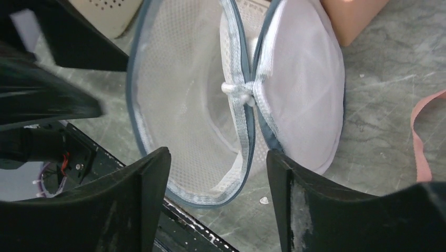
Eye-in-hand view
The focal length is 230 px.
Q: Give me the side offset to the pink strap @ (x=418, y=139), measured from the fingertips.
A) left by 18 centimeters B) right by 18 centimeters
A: B) right by 18 centimeters
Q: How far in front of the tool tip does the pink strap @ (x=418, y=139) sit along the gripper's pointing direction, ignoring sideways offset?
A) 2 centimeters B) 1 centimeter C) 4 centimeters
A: C) 4 centimeters
